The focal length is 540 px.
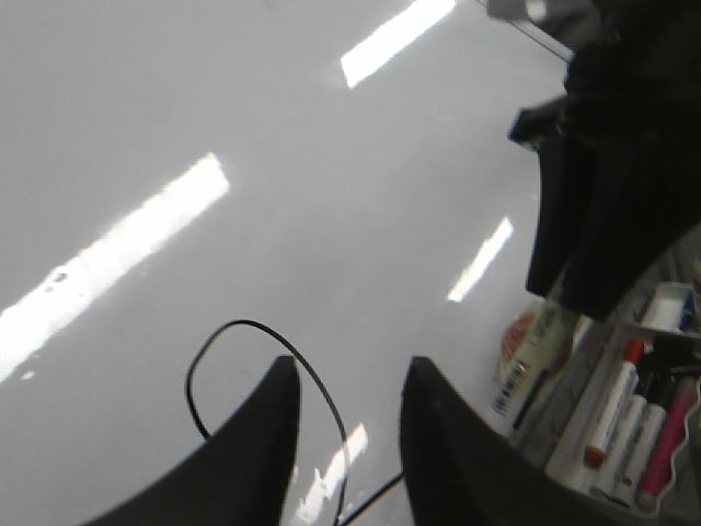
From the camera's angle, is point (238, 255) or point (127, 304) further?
point (238, 255)

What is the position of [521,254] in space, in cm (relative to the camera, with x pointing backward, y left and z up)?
(-38.5, -12.1, -1.0)

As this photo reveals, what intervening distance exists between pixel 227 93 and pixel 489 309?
23.7 cm

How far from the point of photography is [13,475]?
24.3 cm

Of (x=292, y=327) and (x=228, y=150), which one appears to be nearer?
(x=292, y=327)

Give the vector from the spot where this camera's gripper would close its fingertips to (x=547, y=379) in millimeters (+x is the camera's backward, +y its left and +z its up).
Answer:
(-103, -79, -23)

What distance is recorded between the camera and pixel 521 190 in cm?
41.8

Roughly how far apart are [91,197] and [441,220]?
226 mm

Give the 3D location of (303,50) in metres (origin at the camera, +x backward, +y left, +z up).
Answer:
(-0.435, 0.038, 0.152)

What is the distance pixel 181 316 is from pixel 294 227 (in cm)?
9.0

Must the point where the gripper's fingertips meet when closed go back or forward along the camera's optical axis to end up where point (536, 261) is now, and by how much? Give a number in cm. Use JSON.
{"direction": "forward", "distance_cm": 11.9}

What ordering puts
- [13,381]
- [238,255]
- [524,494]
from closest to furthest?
[524,494]
[13,381]
[238,255]

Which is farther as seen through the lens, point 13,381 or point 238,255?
point 238,255

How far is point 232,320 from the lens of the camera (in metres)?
0.306

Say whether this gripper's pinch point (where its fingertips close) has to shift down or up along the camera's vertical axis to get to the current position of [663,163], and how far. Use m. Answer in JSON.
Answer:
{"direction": "up", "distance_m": 0.061}

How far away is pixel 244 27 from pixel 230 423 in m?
0.402

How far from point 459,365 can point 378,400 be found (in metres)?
0.058

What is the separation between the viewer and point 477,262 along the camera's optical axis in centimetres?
37.1

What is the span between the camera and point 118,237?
0.312 meters

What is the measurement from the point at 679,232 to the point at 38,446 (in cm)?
28.6

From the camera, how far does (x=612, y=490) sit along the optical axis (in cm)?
42.1

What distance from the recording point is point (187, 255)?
318mm

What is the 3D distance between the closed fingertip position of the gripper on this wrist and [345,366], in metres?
0.197

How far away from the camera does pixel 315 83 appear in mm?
420

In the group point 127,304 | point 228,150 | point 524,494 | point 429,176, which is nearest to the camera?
point 524,494

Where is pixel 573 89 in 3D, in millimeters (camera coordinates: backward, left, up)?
(-227, -93, 63)

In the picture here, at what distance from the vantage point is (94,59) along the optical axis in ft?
1.217
